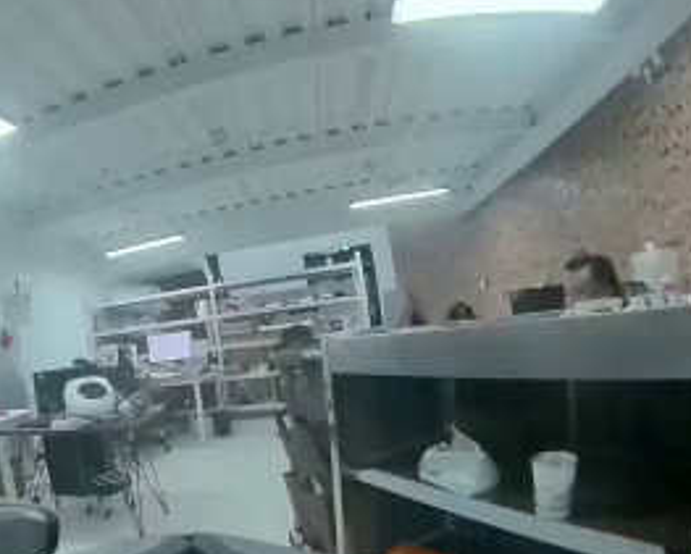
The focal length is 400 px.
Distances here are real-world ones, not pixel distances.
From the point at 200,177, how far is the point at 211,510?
275.9 cm

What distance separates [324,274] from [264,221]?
2.813 feet

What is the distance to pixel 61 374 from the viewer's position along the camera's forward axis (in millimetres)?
2171

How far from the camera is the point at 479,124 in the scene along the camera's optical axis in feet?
11.78

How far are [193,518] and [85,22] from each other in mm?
2838

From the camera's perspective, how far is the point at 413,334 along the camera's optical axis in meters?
0.70

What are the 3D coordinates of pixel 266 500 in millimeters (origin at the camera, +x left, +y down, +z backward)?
(425, 1406, -2218)

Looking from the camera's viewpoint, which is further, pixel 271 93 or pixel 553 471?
pixel 271 93

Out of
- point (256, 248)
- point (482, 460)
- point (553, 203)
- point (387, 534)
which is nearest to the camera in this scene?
point (482, 460)

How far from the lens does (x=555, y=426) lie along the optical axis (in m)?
0.89

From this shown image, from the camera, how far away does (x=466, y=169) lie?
15.494ft

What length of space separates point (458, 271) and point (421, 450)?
13.590ft

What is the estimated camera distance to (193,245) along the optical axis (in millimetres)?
4026

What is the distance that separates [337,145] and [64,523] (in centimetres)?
358.2

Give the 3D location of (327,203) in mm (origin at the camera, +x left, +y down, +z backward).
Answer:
(181, -796, -4350)

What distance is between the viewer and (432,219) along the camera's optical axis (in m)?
5.00

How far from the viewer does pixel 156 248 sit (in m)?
3.94

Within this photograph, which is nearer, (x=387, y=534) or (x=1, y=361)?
(x=387, y=534)

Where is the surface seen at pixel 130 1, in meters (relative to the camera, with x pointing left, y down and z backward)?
(0.910, -1.380, -1.526)

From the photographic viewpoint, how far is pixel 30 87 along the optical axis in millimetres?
1749

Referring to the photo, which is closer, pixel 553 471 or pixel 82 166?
pixel 553 471

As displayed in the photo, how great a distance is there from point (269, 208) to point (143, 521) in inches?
128.95

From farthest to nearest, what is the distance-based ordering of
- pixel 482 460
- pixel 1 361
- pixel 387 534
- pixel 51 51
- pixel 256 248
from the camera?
pixel 256 248
pixel 1 361
pixel 51 51
pixel 387 534
pixel 482 460
